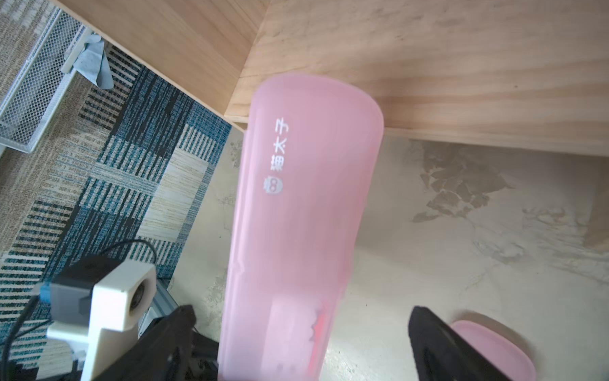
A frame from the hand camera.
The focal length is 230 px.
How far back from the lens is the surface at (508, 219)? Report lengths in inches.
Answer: About 11.1 in.
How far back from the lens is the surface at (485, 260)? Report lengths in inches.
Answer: About 11.1 in.
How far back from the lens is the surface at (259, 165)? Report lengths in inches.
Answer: About 4.8 in.
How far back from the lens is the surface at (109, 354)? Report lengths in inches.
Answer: About 6.0 in.
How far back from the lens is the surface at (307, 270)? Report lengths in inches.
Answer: About 5.5 in.
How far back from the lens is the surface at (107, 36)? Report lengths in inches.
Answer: About 8.2 in.
